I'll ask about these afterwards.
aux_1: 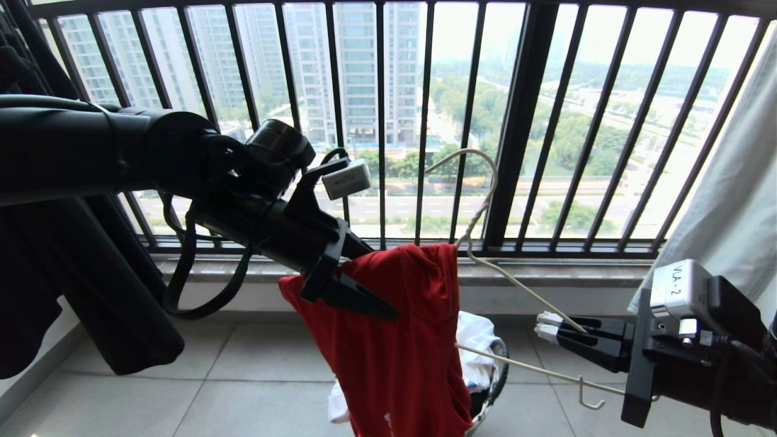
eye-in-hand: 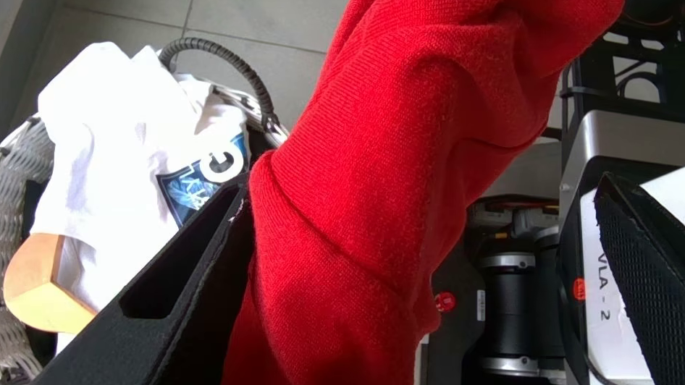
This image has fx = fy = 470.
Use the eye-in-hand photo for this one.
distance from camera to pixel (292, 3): 41 inches
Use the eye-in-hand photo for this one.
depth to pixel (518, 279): 26 inches
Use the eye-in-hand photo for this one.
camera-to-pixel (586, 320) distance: 16 inches
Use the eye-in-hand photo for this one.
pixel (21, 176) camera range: 22 inches
